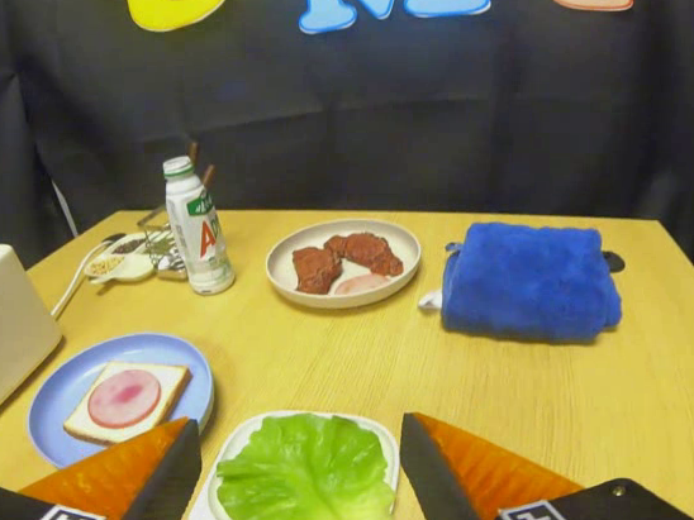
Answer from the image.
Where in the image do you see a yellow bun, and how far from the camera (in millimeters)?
No yellow bun in view, so I can't say.
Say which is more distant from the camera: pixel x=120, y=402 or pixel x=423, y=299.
pixel x=423, y=299
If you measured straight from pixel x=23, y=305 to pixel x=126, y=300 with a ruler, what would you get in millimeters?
169 mm
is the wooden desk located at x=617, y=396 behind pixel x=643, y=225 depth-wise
no
